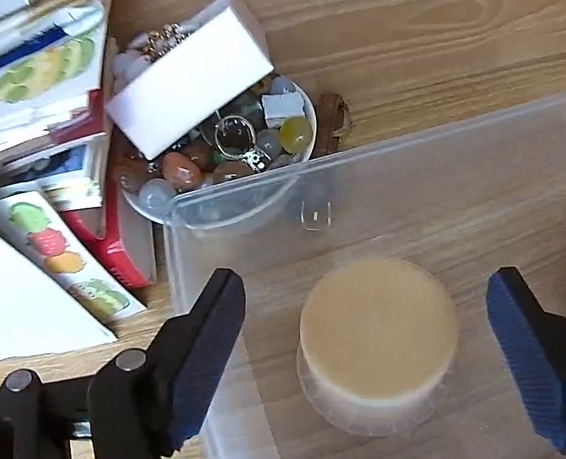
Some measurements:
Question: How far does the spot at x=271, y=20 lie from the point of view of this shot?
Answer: about 22.3 cm

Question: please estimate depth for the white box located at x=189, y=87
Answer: about 16.7 cm

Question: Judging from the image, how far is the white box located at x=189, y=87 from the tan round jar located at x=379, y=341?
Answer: about 12.3 cm

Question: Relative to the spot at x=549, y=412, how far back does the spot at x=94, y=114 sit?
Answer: about 7.8 cm

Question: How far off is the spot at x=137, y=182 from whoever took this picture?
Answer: about 19.4 cm

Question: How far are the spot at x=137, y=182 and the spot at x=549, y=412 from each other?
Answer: about 18.5 cm

